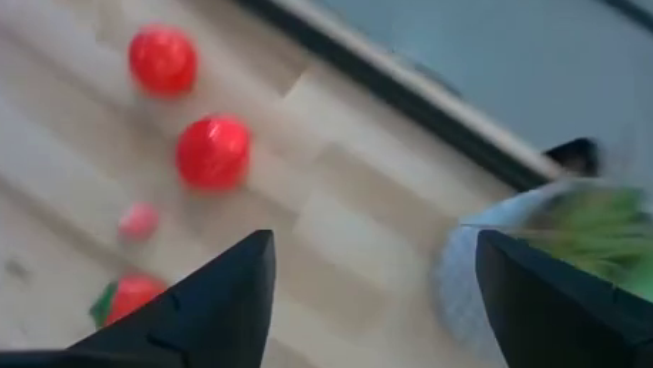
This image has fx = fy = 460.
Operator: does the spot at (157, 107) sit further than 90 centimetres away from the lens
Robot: no
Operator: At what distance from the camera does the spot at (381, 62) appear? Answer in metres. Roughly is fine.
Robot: 0.41 metres
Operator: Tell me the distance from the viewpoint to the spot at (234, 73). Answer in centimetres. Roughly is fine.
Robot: 41 centimetres
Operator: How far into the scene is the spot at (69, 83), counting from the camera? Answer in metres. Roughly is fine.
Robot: 0.39 metres
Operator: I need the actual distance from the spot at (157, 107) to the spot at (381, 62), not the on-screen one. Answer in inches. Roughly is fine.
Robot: 8 inches
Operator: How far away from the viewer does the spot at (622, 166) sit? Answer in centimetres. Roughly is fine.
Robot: 135 centimetres
